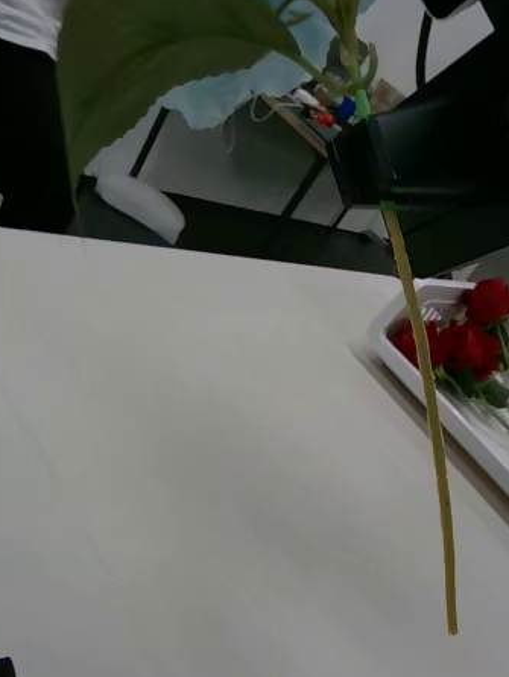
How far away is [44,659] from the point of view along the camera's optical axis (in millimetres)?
294

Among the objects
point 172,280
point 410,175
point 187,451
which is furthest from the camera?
point 172,280

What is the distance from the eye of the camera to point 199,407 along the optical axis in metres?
0.520

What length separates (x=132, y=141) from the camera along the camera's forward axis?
2.469m

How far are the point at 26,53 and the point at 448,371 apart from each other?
3.599 ft

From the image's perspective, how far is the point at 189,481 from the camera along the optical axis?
443 mm

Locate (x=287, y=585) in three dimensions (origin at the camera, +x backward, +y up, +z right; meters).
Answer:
(-0.414, -0.177, 0.024)

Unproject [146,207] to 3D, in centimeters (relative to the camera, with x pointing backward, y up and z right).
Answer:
(-243.5, 51.8, -42.4)

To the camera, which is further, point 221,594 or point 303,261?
point 303,261

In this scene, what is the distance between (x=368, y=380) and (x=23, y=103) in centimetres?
103.8

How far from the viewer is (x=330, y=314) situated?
2.732 feet

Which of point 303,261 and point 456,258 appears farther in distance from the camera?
point 303,261

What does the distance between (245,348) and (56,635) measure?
14.74 inches

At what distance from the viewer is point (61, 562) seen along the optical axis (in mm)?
341

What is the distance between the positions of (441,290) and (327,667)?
56.6cm

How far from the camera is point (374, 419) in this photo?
67.1 centimetres

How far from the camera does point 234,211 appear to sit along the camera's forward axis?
3.137 metres
